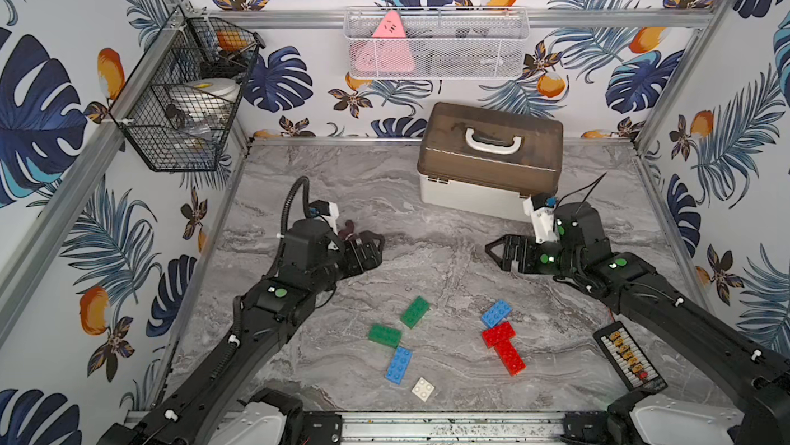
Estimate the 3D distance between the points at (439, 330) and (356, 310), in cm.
18.4
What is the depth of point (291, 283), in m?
0.62
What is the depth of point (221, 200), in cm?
114.9
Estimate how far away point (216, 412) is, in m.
0.52
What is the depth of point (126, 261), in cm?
78.5
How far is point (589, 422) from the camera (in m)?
0.77
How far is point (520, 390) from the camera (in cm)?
81.6
